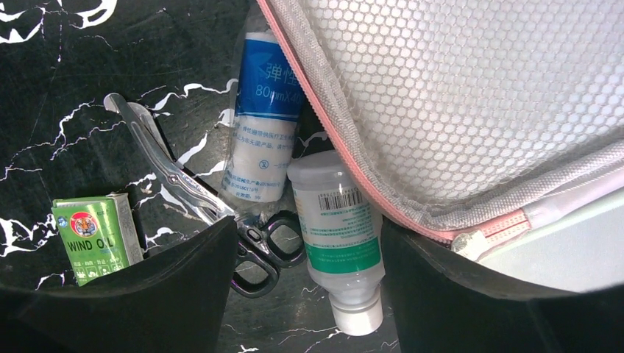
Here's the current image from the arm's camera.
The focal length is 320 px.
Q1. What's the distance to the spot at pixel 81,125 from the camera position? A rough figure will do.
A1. Roughly 7 inches.

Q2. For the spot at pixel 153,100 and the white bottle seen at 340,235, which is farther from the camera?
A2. The spot at pixel 153,100.

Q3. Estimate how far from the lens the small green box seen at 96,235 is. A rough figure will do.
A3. Roughly 7 inches.

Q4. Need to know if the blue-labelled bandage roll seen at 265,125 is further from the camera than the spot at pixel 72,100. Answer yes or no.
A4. No.

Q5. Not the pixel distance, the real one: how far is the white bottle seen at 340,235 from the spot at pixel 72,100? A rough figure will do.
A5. Roughly 7 inches.

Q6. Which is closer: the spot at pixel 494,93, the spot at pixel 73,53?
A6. The spot at pixel 494,93.

